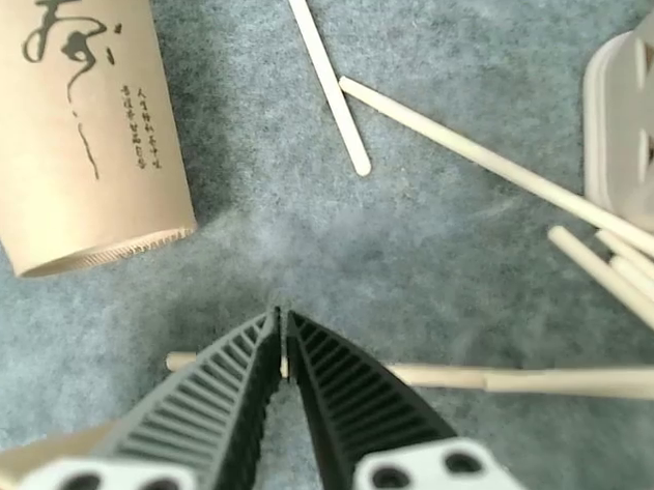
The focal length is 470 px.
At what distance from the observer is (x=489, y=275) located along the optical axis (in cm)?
14.5

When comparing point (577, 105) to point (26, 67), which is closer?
point (26, 67)

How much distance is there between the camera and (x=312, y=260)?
0.498 feet

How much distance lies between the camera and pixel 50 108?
11.1cm

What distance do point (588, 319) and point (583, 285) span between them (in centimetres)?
1.0

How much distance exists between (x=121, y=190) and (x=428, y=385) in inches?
4.09

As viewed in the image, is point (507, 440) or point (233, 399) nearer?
point (233, 399)

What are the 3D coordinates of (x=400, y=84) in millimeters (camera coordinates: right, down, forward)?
(24, -52, 152)

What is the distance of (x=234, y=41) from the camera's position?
0.526 feet

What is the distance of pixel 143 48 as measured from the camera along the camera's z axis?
12.8 centimetres

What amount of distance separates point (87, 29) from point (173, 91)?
1.83 inches

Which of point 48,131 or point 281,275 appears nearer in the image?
point 48,131

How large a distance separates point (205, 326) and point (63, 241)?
0.056 metres

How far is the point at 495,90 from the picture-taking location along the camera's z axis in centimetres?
14.8

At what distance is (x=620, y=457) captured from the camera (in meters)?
0.137

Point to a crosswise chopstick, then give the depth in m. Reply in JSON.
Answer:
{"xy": [537, 382], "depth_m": 0.138}

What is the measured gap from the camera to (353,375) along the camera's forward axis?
0.098 meters

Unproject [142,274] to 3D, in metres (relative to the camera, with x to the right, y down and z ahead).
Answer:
(-0.063, 0.010, 0.159)
